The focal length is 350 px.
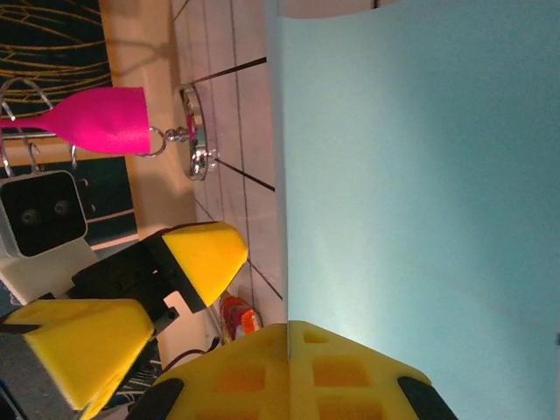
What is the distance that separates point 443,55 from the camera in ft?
0.40

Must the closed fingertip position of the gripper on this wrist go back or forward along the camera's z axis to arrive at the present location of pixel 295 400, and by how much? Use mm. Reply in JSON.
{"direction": "back", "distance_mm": 35}

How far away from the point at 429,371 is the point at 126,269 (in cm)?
18.4

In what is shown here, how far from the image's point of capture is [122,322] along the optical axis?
131mm

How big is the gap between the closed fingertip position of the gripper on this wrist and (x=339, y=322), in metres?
0.14

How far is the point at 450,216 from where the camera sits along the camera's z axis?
0.430ft

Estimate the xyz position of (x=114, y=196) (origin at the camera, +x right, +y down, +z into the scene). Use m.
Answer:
(-0.317, -0.033, 0.658)

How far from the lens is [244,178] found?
1.162 feet

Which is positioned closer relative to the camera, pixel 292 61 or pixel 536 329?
pixel 536 329

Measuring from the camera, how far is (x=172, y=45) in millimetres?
632

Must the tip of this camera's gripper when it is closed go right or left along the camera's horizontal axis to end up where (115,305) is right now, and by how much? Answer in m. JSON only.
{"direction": "left", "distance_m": 0.066}

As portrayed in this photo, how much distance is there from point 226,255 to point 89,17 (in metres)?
0.58

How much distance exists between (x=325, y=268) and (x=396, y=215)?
8.4 centimetres

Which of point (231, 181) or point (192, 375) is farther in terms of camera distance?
point (231, 181)

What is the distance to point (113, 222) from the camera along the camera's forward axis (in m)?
0.67

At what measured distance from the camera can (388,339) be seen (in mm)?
179

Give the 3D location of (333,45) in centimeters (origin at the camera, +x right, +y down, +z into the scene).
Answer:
(2.8, -8.8, 18.0)

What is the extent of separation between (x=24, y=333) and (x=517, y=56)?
0.18m

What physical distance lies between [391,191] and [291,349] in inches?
4.14

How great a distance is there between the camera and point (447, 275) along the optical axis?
5.37 inches

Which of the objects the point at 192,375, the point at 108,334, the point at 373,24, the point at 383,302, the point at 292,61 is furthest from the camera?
the point at 292,61

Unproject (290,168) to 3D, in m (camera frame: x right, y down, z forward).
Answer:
(0.008, -0.033, 0.253)

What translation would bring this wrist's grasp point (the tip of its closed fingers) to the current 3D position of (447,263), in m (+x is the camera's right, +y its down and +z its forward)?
(0.064, -0.015, 0.042)

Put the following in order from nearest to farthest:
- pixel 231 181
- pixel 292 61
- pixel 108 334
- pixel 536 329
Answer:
pixel 536 329 → pixel 108 334 → pixel 292 61 → pixel 231 181

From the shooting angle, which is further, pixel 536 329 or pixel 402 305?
pixel 402 305

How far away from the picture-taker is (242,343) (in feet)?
0.26
